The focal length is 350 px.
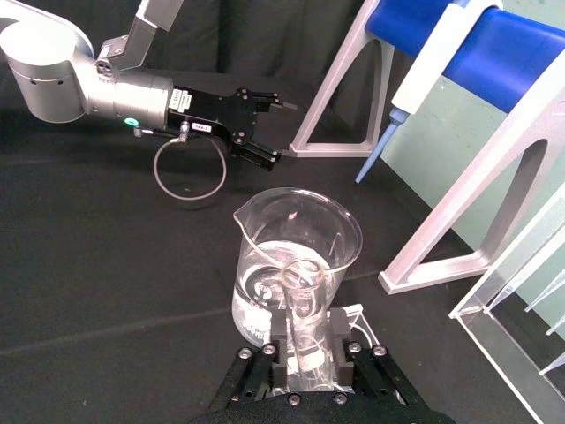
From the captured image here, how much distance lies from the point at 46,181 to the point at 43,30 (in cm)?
16.9

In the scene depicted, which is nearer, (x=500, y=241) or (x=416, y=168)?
(x=500, y=241)

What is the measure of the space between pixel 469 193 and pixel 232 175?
30.5 cm

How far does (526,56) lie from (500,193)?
1.708ft

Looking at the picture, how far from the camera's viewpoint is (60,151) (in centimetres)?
46.2

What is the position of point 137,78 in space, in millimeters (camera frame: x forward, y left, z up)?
(355, 149, 138)

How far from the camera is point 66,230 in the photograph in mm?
365

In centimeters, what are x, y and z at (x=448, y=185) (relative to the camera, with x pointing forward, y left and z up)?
(85.4, -41.2, 6.6)

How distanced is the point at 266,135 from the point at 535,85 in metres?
0.409

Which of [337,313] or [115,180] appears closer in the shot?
[337,313]

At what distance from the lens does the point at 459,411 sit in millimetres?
304

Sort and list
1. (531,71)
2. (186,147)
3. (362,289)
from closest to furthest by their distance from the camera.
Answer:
(531,71), (362,289), (186,147)

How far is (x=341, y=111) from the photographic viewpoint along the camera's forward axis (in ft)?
3.060

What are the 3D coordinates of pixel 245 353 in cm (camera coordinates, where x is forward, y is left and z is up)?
(13.7, 1.4, -5.6)

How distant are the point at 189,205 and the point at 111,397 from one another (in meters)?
0.230

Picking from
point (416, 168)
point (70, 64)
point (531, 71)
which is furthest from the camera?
point (416, 168)

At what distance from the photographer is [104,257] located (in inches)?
13.77

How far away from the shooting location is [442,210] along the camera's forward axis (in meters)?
0.335

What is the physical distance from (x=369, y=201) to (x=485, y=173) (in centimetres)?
22.6

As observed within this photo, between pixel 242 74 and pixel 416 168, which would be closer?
pixel 242 74

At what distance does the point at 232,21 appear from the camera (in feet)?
2.395

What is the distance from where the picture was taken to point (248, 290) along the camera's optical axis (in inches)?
10.74

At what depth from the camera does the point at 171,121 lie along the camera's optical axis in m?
0.379
